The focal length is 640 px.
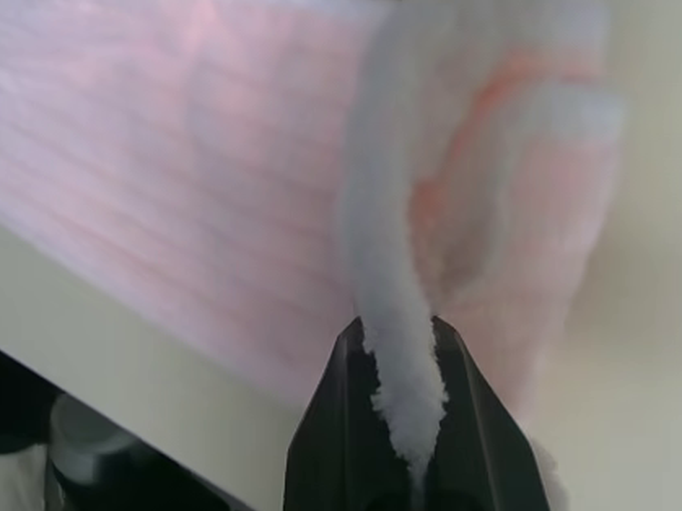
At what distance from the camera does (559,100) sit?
0.471 ft

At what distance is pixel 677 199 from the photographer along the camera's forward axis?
0.154 m

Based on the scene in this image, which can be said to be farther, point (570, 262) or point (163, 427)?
point (163, 427)

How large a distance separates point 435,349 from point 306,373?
5.04 inches

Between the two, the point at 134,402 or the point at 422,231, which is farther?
the point at 134,402

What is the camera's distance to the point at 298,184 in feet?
0.690

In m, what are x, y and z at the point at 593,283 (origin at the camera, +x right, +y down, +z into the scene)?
(0.064, 0.007, 0.162)

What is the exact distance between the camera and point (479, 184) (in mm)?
153

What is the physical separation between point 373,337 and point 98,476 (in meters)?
0.457

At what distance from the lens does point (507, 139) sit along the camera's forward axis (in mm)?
148

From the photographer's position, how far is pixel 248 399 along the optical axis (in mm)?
242

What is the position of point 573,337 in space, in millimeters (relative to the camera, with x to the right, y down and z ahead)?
(61, 22, 168)

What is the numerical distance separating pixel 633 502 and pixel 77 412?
0.433 meters

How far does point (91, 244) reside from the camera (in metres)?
0.266

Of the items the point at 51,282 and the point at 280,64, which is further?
the point at 51,282

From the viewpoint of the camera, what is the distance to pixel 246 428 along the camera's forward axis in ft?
0.807

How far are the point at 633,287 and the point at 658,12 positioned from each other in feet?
0.215
